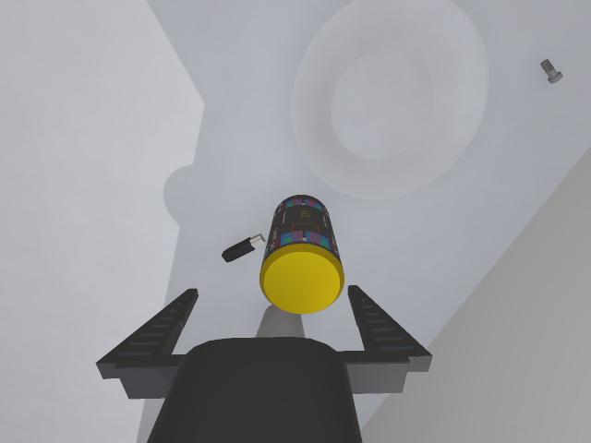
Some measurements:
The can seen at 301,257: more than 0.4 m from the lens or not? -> no
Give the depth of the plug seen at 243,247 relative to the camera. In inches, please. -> 12.3 in
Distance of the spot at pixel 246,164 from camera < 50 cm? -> yes
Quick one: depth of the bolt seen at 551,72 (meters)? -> 0.238 m
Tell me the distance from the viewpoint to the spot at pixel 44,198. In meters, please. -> 0.305 m
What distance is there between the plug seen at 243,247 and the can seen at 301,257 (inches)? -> 5.5 in
